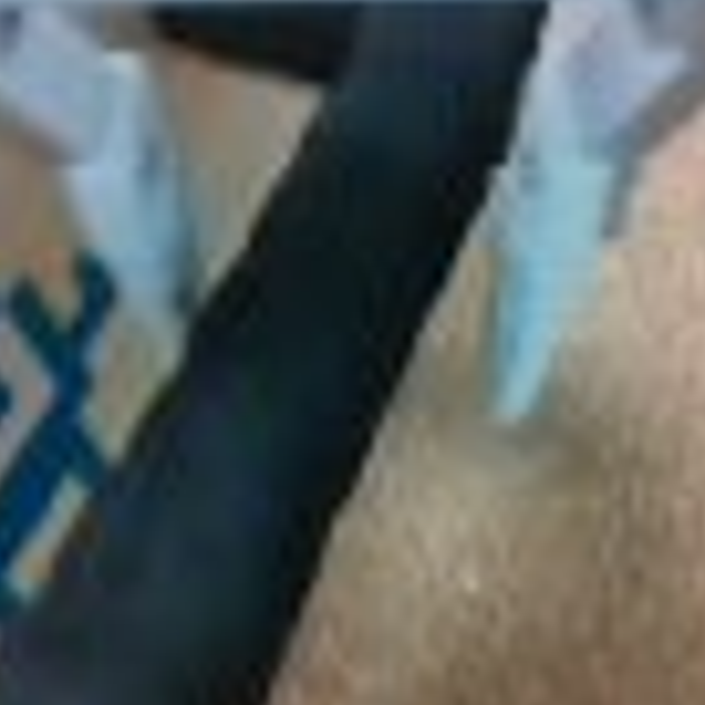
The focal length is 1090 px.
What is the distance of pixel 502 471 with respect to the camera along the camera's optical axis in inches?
11.93

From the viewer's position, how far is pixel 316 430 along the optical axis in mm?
153

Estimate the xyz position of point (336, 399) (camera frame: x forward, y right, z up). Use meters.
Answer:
(0.155, -0.002, -0.007)

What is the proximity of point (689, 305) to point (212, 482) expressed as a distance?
0.704ft

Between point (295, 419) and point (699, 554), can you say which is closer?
point (295, 419)

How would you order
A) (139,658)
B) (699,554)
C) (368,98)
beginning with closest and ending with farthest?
(139,658)
(368,98)
(699,554)

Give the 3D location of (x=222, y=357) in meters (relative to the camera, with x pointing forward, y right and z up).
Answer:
(0.155, -0.018, -0.001)

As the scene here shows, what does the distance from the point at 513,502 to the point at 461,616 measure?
0.116ft

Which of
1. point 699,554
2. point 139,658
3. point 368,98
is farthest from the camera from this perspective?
point 699,554

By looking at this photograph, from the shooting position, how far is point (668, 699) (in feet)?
0.845

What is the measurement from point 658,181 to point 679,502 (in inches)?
4.65

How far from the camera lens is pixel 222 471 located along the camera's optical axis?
14.8cm

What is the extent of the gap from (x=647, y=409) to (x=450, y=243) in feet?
0.507

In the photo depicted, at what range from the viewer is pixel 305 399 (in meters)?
0.153

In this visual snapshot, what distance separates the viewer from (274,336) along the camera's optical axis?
6.10 inches

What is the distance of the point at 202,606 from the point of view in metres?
0.143

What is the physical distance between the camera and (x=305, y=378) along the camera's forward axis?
0.504 ft

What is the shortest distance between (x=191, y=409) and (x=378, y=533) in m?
0.155

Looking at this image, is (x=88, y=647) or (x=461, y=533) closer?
(x=88, y=647)

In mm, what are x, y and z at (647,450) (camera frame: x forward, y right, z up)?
(297, 81, -27)

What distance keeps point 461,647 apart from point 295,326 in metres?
0.147

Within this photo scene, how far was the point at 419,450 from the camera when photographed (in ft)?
1.025

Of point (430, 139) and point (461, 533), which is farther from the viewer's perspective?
point (461, 533)
